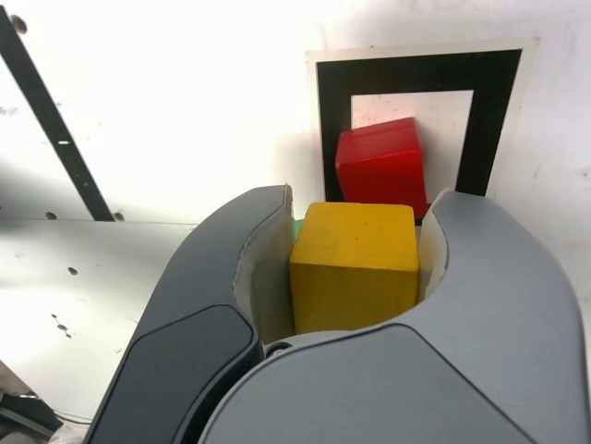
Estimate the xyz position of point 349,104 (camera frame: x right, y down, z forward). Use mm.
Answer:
(31, -65, 197)

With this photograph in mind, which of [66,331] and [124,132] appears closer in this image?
[124,132]

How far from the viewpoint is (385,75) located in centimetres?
18.5

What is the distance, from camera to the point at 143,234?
0.29 m

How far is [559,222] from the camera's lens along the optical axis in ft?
0.72

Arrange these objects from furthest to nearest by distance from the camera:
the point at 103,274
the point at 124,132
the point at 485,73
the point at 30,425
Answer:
the point at 30,425, the point at 103,274, the point at 124,132, the point at 485,73

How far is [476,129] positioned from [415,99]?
0.04 meters

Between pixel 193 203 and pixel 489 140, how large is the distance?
19.3 centimetres

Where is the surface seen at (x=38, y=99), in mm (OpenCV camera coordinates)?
(-164, -79, 230)

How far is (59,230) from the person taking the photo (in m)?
0.31

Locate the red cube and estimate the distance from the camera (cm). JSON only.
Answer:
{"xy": [382, 167], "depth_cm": 17.5}

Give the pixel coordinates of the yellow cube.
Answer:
(354, 263)

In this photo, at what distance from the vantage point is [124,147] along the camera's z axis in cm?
24.1

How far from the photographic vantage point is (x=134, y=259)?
311 millimetres

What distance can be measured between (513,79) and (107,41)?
215mm

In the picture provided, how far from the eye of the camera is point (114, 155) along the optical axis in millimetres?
247

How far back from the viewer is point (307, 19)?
6.90 inches

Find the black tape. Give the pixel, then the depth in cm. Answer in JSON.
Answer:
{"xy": [406, 71], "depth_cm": 18.2}

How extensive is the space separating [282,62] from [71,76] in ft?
0.43

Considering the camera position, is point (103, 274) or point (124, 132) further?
point (103, 274)
